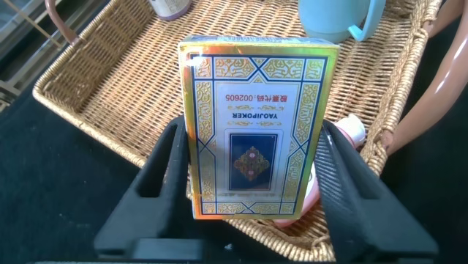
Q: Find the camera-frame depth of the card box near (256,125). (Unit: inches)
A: 4.5 in
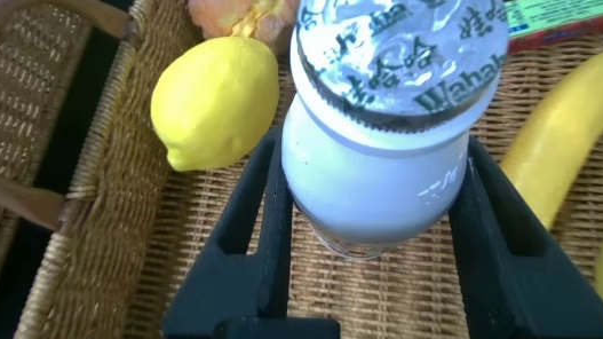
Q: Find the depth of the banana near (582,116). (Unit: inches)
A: 7.7 in
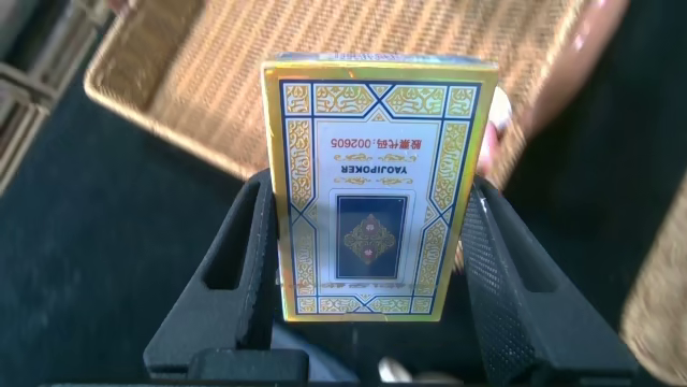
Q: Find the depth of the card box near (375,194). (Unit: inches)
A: 4.6 in
